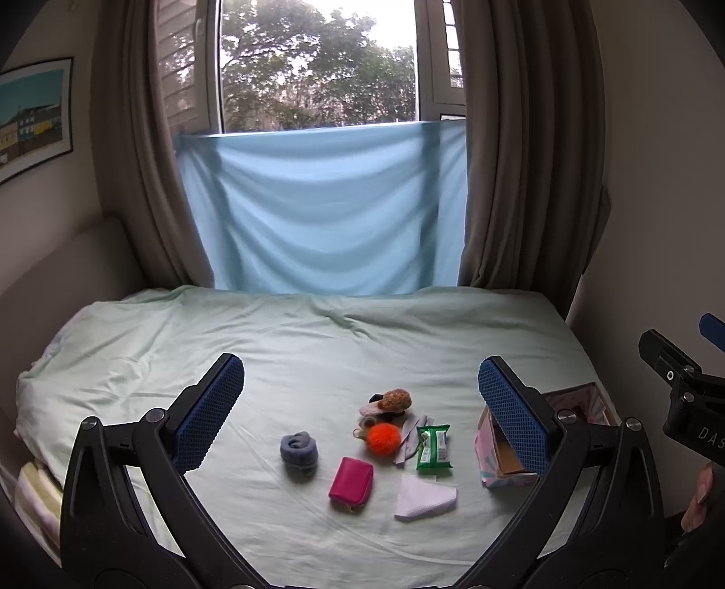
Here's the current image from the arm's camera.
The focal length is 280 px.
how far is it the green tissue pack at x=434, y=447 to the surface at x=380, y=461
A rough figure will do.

About 5 in

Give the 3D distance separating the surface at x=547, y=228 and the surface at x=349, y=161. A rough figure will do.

About 32 in

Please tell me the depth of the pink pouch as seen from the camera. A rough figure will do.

About 17 in

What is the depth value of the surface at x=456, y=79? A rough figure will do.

About 32 in

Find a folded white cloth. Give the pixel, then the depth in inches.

x=424, y=499, 16 in

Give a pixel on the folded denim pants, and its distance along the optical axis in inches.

No folded denim pants in this image

